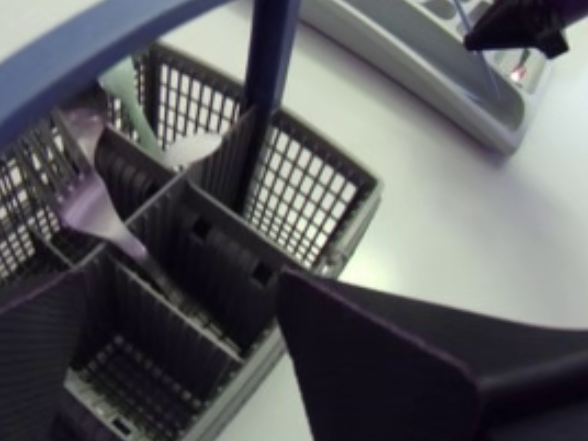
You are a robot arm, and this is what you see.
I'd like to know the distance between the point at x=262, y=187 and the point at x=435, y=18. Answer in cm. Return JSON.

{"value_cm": 31.0}

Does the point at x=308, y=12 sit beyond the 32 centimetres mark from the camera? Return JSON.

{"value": true}

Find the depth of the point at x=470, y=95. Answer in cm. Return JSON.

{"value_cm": 48.4}

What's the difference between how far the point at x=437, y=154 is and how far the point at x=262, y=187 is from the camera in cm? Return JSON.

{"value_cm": 14.3}

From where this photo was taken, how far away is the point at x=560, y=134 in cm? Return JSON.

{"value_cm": 50.0}

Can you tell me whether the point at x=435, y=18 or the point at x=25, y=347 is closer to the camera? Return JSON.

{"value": "point at x=25, y=347"}

